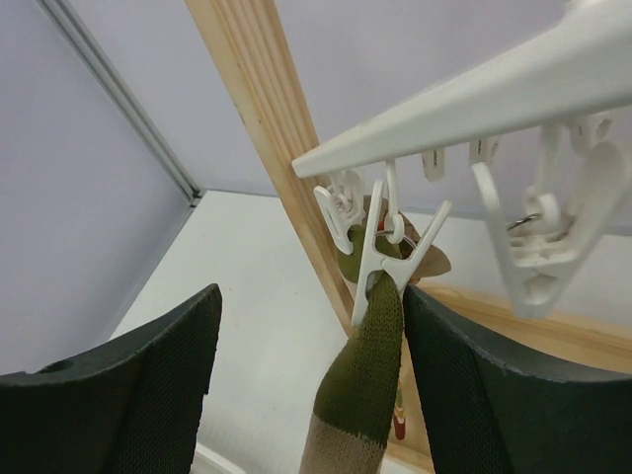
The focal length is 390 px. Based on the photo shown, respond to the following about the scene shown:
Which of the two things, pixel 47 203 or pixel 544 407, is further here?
pixel 47 203

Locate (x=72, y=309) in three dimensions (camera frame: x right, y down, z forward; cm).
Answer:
(-45.9, 13.6, 72.6)

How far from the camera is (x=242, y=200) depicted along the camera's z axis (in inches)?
33.69

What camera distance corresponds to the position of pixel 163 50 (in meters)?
0.638

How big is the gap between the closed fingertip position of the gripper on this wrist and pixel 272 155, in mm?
122

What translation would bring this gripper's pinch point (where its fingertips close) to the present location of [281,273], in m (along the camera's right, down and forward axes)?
(-0.058, 0.043, 0.558)

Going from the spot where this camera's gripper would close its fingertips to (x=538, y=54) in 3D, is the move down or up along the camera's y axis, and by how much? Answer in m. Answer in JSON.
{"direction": "up", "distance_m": 0.055}

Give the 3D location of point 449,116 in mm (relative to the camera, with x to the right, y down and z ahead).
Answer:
(34, -31, 97)

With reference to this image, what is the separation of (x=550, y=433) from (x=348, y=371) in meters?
0.084

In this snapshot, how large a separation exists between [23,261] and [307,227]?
0.591 metres

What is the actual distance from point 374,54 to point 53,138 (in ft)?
1.808

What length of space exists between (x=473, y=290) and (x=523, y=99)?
1.639 ft

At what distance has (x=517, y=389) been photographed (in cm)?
6.3

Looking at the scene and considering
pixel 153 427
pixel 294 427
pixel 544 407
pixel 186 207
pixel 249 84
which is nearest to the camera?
pixel 544 407

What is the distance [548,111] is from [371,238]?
0.259ft

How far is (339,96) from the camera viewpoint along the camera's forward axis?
23.32 inches

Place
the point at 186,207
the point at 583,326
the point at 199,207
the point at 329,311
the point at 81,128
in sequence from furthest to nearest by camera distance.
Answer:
the point at 186,207, the point at 199,207, the point at 81,128, the point at 329,311, the point at 583,326

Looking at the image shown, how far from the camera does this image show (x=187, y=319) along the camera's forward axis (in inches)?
4.29

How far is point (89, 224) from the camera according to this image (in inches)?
28.92

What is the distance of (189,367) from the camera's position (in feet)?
0.361

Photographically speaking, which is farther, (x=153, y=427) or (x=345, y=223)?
(x=345, y=223)

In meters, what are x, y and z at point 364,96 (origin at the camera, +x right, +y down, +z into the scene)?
(0.075, -0.212, 0.575)

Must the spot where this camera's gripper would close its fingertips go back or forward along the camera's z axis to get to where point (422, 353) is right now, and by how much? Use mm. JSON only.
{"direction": "back", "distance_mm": 31}

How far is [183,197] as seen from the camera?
947 mm

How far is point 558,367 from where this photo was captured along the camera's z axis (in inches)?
2.73

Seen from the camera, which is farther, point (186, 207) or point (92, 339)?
point (186, 207)

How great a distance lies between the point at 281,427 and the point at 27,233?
20.55 inches
